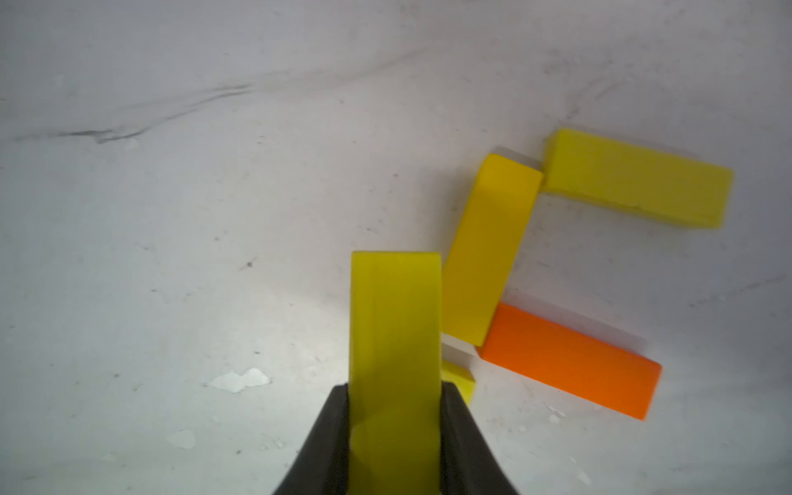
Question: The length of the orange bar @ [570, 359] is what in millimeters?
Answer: 88 millimeters

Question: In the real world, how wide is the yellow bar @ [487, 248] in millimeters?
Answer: 32 millimeters

